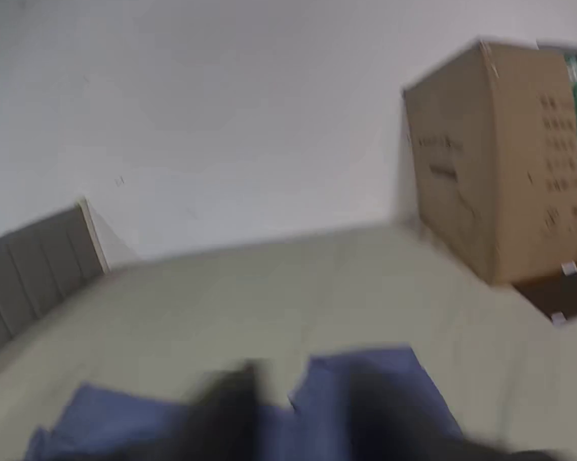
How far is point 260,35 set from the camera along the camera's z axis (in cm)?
95.0

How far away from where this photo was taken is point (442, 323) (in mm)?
448

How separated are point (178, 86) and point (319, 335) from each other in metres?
1.08

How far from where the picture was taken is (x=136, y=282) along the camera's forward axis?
1000 millimetres

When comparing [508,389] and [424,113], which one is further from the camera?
[424,113]

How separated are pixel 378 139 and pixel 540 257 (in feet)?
2.36

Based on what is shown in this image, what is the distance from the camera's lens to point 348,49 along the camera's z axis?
0.94 m

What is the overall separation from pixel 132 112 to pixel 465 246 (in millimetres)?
1348

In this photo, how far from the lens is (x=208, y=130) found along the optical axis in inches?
42.72

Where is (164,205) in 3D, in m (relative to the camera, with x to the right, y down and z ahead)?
(-0.546, -0.113, 1.198)

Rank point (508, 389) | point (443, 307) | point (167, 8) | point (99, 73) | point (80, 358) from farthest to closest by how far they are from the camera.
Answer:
point (99, 73) > point (167, 8) > point (80, 358) > point (443, 307) > point (508, 389)

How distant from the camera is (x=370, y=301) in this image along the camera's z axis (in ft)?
1.89

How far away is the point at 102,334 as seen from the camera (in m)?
0.65

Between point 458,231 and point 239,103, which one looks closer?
point 458,231

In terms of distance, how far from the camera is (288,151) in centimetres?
107.7

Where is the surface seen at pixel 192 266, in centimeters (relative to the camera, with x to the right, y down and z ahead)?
(-36.1, 13.5, 103.9)

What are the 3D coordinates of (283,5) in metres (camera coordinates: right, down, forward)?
(-0.029, -0.878, 0.902)

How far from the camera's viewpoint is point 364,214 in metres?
1.11

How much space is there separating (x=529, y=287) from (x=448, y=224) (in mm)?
327

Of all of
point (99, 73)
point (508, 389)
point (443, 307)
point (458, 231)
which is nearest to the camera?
point (508, 389)

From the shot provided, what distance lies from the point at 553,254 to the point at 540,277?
6.0 cm

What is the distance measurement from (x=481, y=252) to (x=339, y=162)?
64.6 cm

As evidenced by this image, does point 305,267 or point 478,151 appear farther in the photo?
point 305,267
